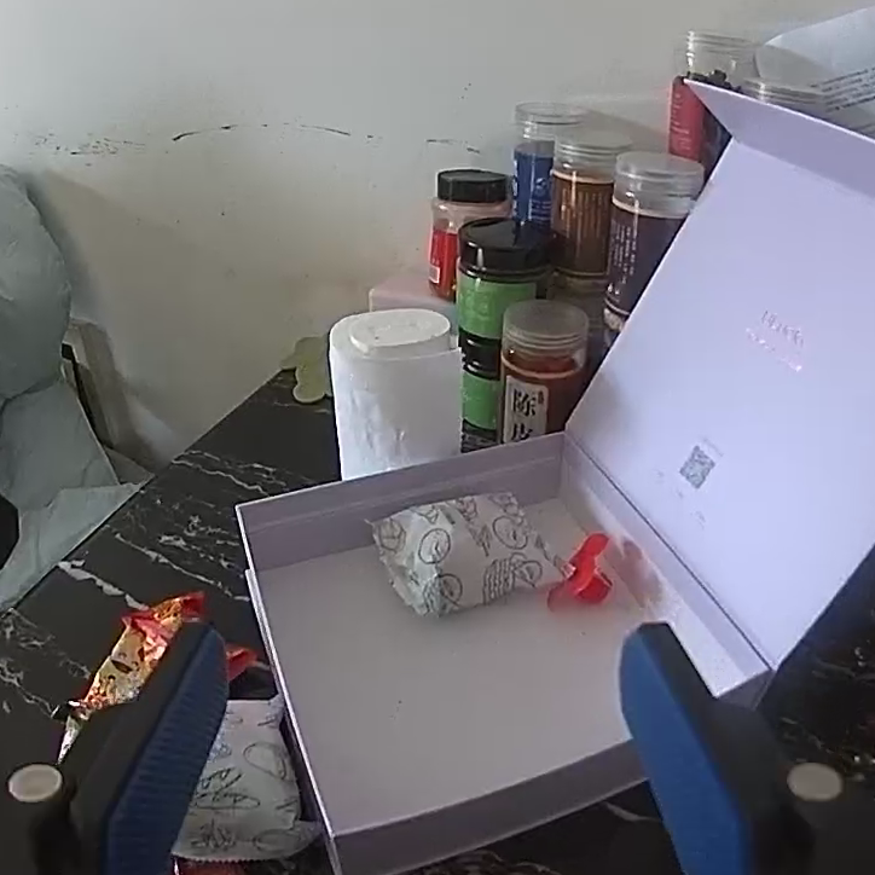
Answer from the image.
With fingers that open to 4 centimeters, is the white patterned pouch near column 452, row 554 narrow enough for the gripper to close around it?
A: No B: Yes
A: No
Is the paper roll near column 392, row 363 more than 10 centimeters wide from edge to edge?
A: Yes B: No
B: No
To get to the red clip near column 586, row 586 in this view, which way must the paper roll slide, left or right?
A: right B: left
A: right
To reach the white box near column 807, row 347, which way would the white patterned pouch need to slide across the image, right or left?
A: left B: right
B: right
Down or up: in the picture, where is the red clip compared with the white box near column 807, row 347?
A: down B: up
A: down
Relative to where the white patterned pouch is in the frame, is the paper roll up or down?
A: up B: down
A: up
